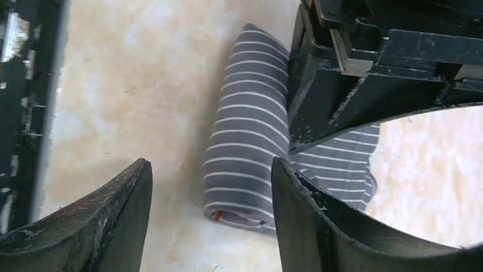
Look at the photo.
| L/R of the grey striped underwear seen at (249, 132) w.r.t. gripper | right |
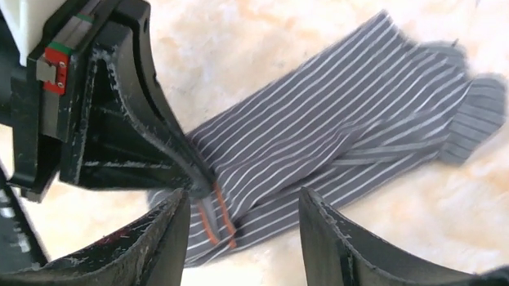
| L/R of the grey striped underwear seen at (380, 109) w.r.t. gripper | right |
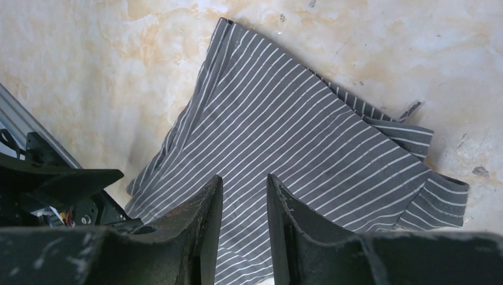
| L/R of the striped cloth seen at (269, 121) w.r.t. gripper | right |
